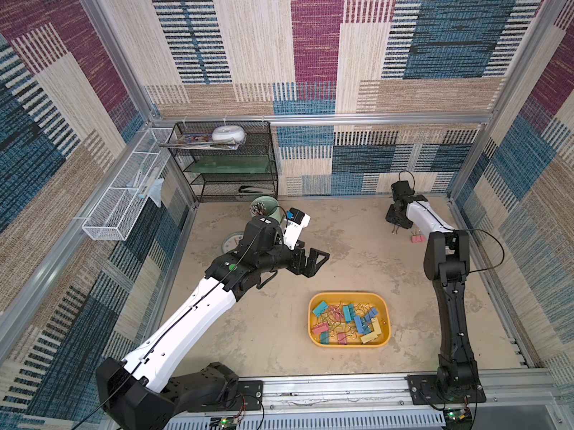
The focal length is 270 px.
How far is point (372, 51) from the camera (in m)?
0.804
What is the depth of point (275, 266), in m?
0.602
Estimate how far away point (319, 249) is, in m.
1.054
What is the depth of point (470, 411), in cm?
72.6
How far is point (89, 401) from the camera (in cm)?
68.3
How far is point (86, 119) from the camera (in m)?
0.692
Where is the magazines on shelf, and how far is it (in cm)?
(185, 140), 92.7 cm
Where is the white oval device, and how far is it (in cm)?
(225, 133), 90.5 cm
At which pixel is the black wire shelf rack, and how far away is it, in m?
(222, 162), 1.002 m
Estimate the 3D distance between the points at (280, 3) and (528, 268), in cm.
104.3
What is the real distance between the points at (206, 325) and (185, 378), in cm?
16.8
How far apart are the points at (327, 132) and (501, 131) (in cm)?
60.6
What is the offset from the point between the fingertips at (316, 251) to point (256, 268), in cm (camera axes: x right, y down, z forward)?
-12.0, 1.5, -18.1
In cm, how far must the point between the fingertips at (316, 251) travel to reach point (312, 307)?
24.4
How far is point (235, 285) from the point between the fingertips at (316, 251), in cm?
27.7
